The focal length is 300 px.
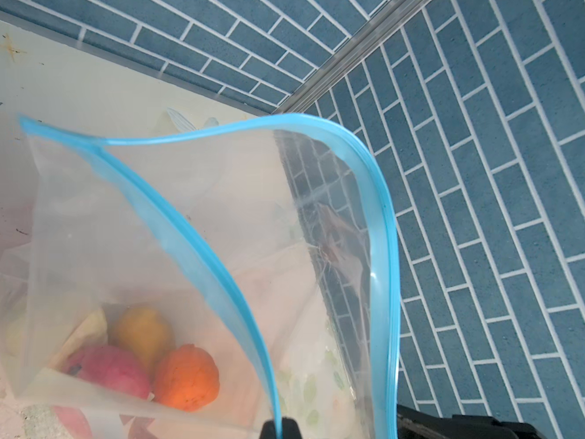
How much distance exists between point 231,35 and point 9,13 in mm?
292

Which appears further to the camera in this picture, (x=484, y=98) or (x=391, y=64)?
(x=391, y=64)

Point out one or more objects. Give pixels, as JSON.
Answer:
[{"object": "zipper", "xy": [188, 265]}]

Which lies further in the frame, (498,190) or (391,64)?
(391,64)

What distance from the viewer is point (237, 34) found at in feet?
1.771

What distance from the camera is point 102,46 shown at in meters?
0.467

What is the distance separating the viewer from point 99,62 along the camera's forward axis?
0.438m

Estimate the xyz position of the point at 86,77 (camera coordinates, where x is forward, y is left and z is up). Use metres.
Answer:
(0.415, 0.280, 0.176)

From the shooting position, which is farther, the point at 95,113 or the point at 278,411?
the point at 95,113

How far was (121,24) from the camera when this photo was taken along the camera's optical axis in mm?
450

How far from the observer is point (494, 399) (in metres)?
0.500

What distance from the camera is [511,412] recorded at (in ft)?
1.592

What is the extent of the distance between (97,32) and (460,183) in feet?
1.999

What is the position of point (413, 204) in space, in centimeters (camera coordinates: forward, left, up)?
(59.3, -23.0, 2.1)

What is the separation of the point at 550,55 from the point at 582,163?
153mm

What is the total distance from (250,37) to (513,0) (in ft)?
1.343

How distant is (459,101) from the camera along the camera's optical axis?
0.552 metres

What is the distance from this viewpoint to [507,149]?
1.666 ft
